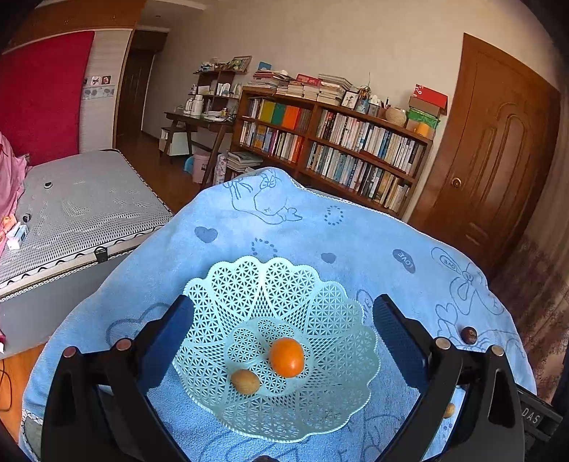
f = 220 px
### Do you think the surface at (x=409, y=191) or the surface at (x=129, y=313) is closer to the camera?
the surface at (x=129, y=313)

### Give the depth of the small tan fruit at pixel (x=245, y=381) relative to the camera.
6.8 inches

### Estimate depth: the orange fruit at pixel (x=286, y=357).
7.8 inches

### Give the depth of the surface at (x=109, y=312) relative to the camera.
6.4 inches

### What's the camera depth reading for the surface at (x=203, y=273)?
10.0 inches

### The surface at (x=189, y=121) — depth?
79.9 inches

